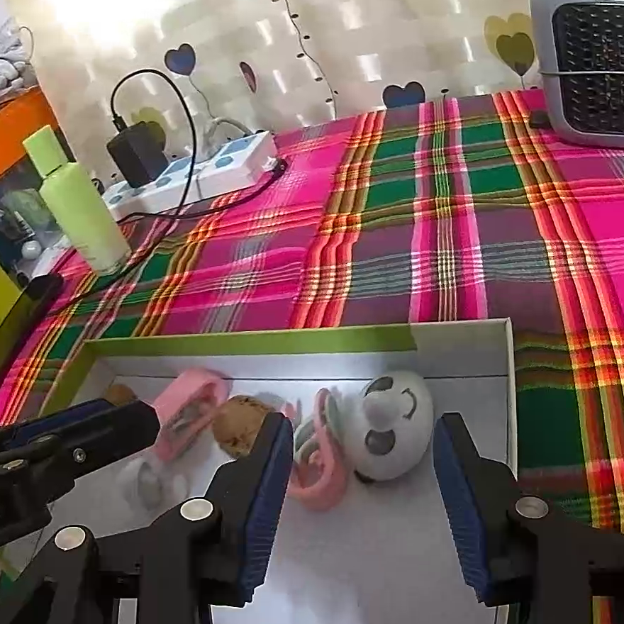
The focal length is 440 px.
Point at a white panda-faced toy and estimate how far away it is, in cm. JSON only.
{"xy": [396, 425], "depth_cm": 15.1}
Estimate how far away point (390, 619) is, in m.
0.12
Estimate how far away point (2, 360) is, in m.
0.32
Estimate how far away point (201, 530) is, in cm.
7.1
